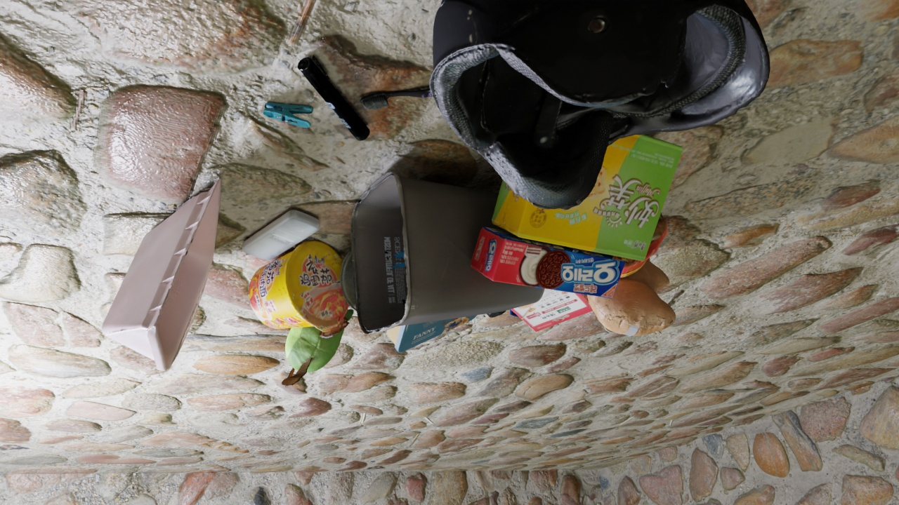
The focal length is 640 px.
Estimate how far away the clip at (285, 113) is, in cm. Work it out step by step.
Opposite edges: (264, 105), (312, 112)
True span across the line of sight ≈ 5.5 cm
Apparent span = √((312 - 264)² + (112 - 105)²) = 49 px
Depth = focal length × true span / apparent span = 640 × 5.5 / 49 = 71.8 cm
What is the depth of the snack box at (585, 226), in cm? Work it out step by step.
Opposite edges: (497, 197), (666, 197)
True span across the line of sight ≈ 21.3 cm
Apparent span = 666 - 497 = 169 px
Depth = focal length × true span / apparent span = 640 × 21.3 / 169 = 80.7 cm
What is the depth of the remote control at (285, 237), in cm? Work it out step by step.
Opposite edges: (251, 255), (312, 214)
True span across the line of sight ≈ 11.1 cm
Apparent span = √((312 - 251)² + (255 - 214)²) = 73 px
Depth = focal length × true span / apparent span = 640 × 11.1 / 73 = 97.3 cm
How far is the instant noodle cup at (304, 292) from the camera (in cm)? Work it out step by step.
Opposite edges: (250, 303), (348, 303)
True span across the line of sight ≈ 15.6 cm
Apparent span = 348 - 250 = 98 px
Depth = focal length × true span / apparent span = 640 × 15.6 / 98 = 101.9 cm
